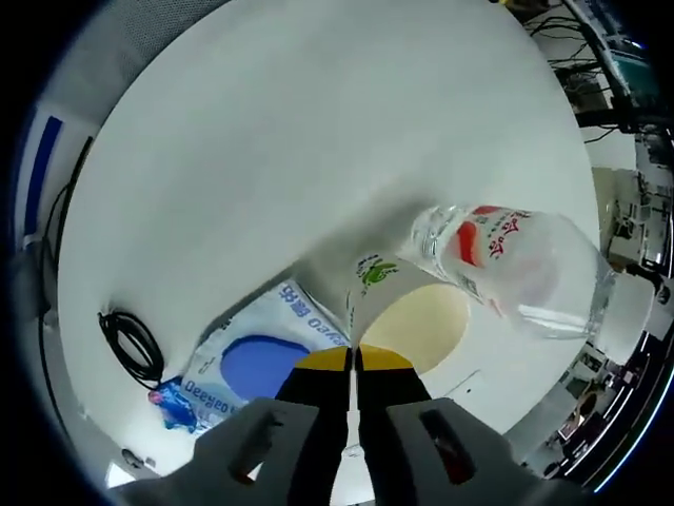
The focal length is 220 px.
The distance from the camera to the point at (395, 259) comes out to 15 cm.
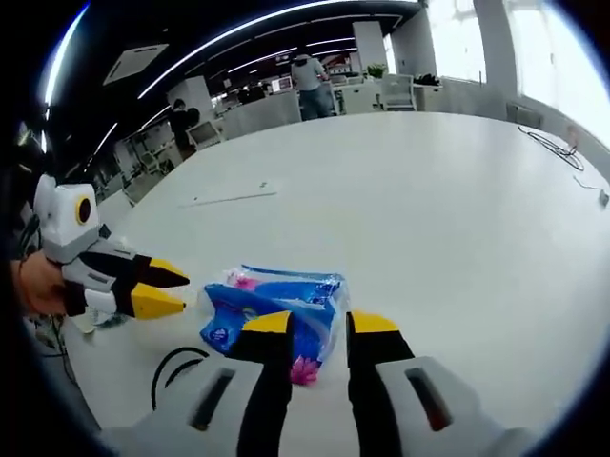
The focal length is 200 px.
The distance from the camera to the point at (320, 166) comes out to 41 cm.
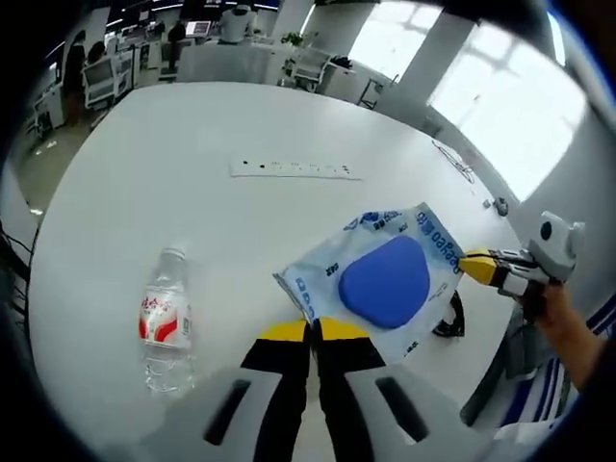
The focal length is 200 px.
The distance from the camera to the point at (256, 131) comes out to 43 cm.
